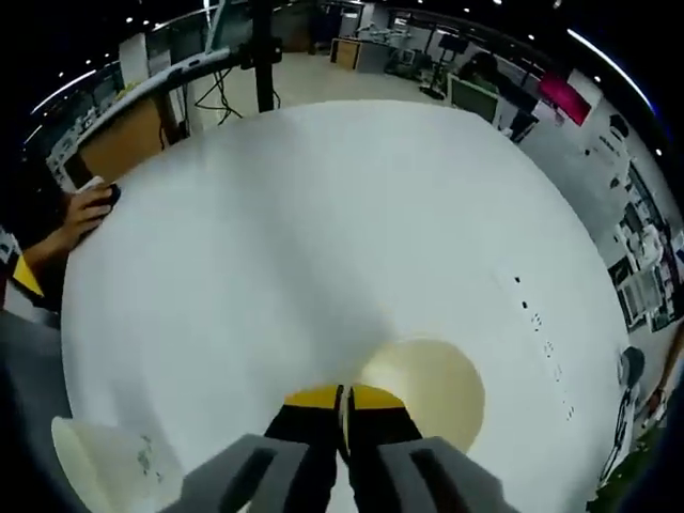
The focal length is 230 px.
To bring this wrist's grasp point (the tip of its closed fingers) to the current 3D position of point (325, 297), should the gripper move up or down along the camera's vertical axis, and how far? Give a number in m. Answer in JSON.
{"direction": "up", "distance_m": 0.036}

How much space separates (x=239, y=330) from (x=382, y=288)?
0.414 feet

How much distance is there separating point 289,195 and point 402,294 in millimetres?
160

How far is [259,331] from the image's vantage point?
16.5 cm

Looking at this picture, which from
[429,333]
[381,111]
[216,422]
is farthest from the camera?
[381,111]

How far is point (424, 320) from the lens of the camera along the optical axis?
18.7cm

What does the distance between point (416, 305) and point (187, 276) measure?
215mm

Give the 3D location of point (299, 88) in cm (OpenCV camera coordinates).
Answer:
(-55.5, -237.2, 210.1)

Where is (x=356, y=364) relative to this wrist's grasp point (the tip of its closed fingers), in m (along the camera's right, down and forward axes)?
(-0.001, 0.015, 0.036)

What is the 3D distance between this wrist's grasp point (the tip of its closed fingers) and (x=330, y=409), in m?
0.049

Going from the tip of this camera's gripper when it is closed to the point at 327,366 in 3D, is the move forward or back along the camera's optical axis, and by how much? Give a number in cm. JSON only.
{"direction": "forward", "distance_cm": 3.3}

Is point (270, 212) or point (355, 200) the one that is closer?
point (270, 212)

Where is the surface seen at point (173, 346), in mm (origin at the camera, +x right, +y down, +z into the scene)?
(-146, 63, 146)

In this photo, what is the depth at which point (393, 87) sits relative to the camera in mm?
2592

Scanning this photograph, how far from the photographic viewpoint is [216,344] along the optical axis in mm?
155

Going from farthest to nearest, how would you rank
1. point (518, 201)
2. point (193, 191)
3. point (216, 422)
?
point (518, 201), point (193, 191), point (216, 422)

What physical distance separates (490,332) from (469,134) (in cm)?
51.1

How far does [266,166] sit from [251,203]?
7.0cm

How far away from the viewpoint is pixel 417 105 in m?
0.458

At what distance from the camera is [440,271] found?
8.39 inches

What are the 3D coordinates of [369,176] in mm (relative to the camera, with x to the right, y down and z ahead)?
(33, -123, 265)

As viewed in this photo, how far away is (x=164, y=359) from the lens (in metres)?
0.138

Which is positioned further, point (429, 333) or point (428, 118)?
point (428, 118)

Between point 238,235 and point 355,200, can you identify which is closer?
point 238,235

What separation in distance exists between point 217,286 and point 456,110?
2.652ft

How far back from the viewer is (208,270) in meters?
0.182

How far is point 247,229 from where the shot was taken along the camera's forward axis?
0.207 metres
